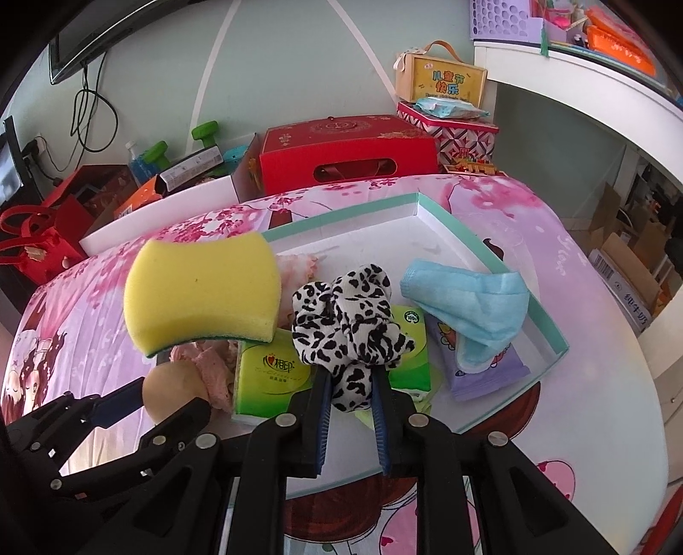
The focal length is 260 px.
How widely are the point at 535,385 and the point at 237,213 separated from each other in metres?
0.396

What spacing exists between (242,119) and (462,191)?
1.844 feet

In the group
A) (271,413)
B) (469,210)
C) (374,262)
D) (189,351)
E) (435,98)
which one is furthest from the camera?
(435,98)

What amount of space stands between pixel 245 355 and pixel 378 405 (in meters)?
0.089

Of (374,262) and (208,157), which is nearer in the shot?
(374,262)

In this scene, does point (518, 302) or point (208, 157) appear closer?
point (518, 302)

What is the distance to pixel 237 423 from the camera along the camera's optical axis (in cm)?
15.9

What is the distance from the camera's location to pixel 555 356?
0.491ft

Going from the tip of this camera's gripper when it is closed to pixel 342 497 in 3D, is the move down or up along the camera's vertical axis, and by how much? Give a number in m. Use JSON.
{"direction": "down", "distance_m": 0.082}

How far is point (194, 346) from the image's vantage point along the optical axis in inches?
6.36

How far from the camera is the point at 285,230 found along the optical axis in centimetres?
25.9

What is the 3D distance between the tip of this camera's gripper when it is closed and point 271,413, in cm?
4.9

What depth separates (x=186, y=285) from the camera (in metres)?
0.128

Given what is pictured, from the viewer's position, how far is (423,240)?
10.39 inches

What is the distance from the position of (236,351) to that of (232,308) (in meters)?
0.049

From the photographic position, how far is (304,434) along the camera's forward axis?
0.073m

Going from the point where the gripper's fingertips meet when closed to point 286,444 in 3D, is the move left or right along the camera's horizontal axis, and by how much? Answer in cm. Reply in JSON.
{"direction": "left", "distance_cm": 1.9}

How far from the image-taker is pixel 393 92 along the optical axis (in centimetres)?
52.0

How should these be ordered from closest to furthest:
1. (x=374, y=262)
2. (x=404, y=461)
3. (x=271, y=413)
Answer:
1. (x=404, y=461)
2. (x=271, y=413)
3. (x=374, y=262)

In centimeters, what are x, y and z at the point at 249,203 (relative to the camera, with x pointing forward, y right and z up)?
(35.6, -14.4, 14.7)

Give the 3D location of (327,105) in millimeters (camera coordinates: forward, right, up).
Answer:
(533, -48, 500)

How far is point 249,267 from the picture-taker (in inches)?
5.83

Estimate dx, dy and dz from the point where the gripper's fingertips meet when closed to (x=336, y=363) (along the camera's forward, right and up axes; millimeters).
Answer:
(-20, -5, 11)

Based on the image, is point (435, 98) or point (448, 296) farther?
point (435, 98)

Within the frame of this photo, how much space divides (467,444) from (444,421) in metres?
0.092

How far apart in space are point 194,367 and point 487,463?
166mm

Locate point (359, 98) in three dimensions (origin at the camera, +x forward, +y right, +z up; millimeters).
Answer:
(528, 35, 524)
